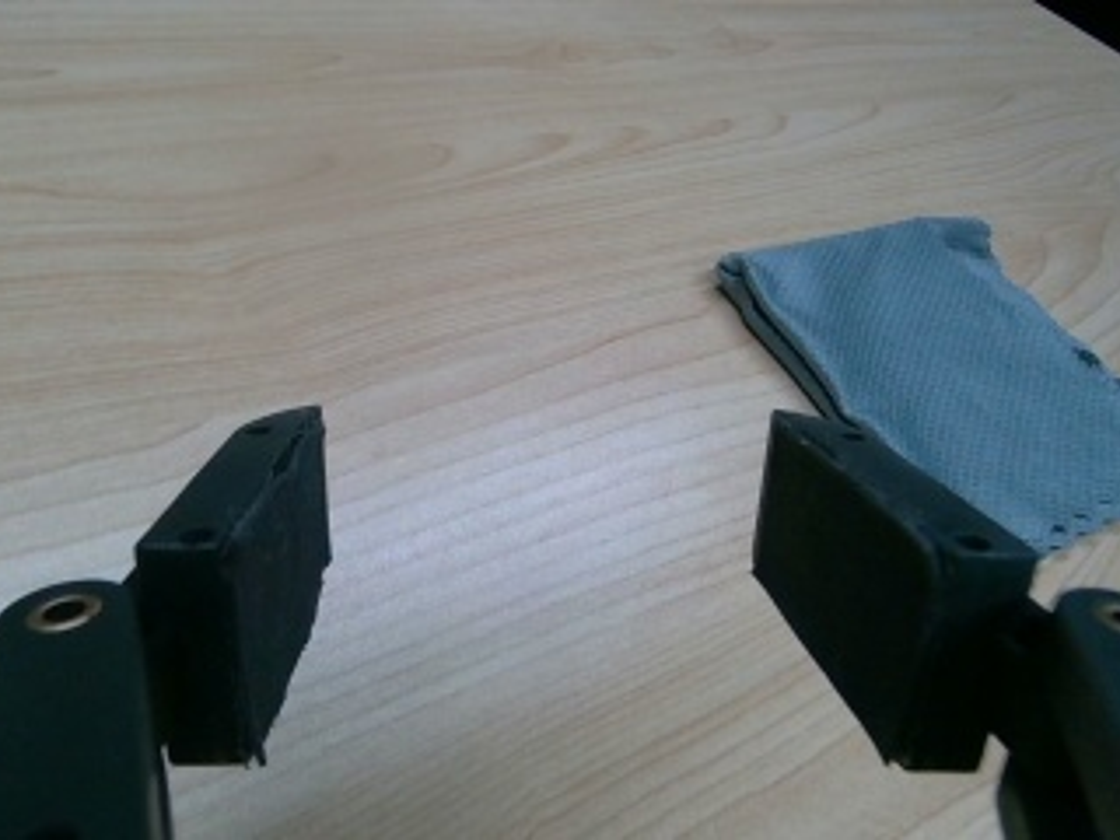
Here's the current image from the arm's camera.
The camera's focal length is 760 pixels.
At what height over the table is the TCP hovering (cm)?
Approximately 5.9 cm
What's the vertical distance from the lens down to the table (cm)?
Approximately 14.9 cm
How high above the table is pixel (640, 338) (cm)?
Approximately 0.0 cm
